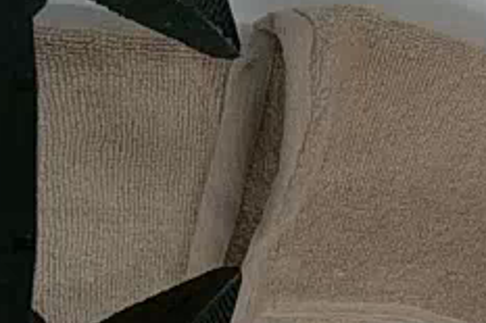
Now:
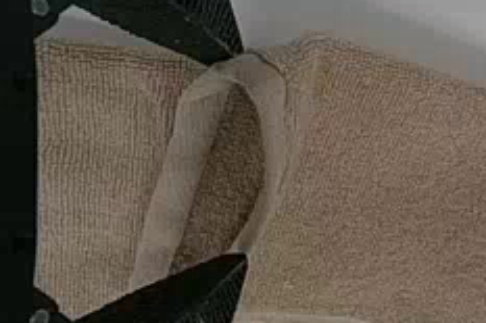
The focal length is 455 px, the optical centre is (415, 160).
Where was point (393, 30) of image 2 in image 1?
[431, 10]
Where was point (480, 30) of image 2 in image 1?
out of view
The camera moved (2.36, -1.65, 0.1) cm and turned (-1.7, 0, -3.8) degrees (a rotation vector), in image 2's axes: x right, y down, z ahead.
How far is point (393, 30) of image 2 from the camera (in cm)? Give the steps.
Match in image 1: (431, 10)
Lens distortion: small
Corrected for the turn = (431, 10) rotated by (1.7, 0, 3.8) degrees = (442, -4)
Disparity in x = 442 − 393 = 49 px
Pixels from centre = 442 − 415 = 27 px
Depth = (focal length × move right − pixels from centre × move ahead) ÷ disparity = (455 × 2.36 − 27 × 0.1) ÷ 49 = (1073.8 − 2.7) ÷ 49 = 1071.1 ÷ 49 = 21.9 cm
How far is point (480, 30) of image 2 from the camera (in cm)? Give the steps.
Match in image 1: out of view, so can't triangulate
Estimated depth ≈ 23.0 cm
